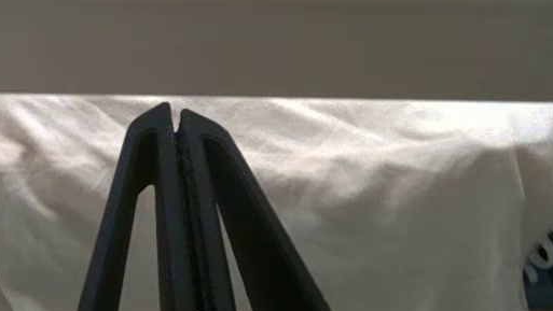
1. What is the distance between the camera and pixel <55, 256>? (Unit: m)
0.793 m.
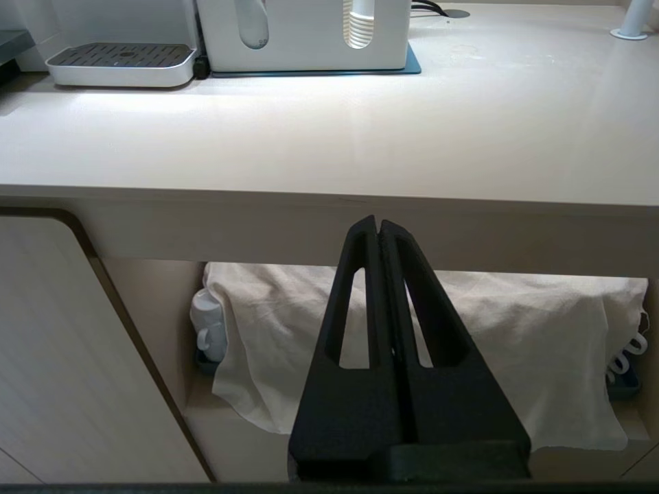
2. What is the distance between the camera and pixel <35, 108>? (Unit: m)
0.567 m.
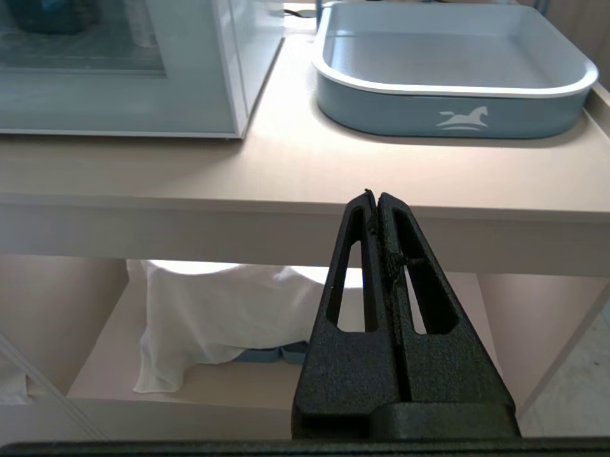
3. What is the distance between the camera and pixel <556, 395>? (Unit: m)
1.105 m.
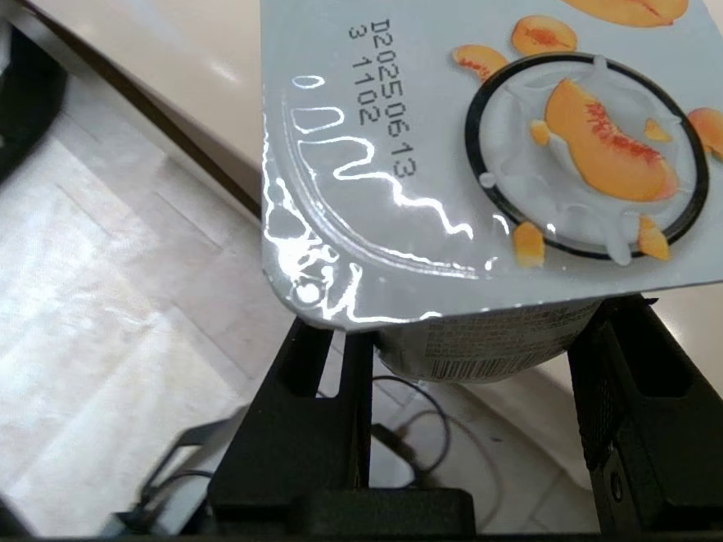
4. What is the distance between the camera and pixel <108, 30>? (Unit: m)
0.433 m.
